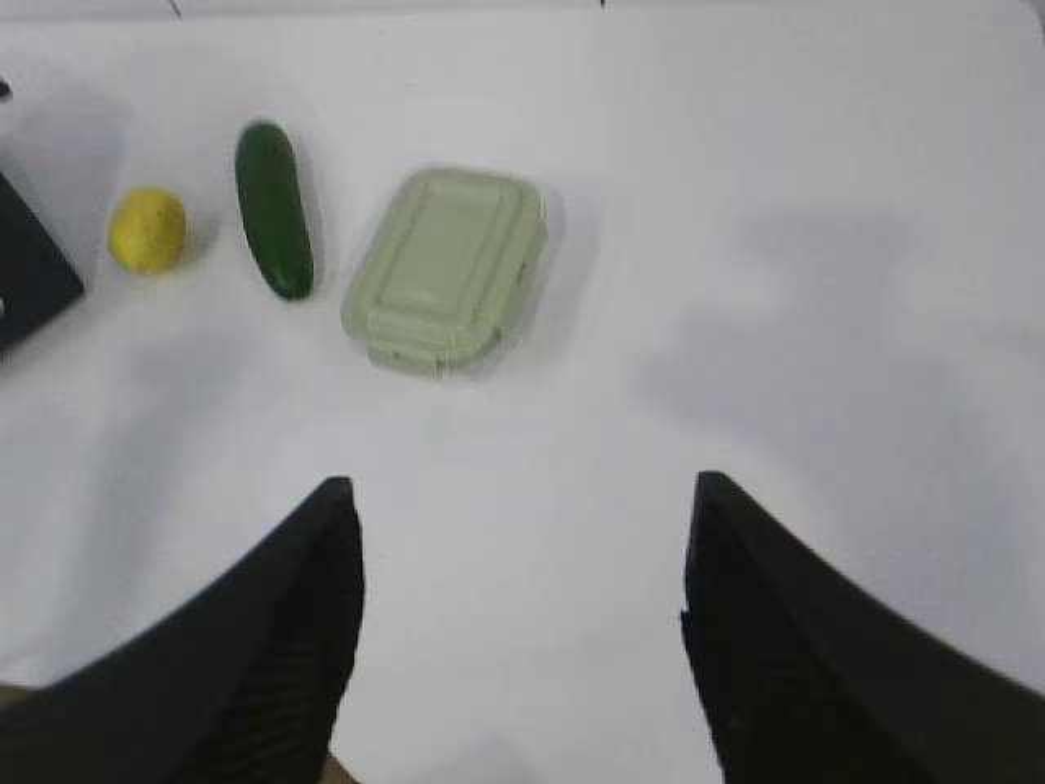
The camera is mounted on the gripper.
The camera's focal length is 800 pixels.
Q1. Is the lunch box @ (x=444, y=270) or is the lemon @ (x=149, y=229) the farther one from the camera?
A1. The lemon.

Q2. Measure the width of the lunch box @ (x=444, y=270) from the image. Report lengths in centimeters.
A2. 10.7 cm.

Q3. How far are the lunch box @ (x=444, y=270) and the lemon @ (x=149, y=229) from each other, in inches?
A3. 9.2 in.

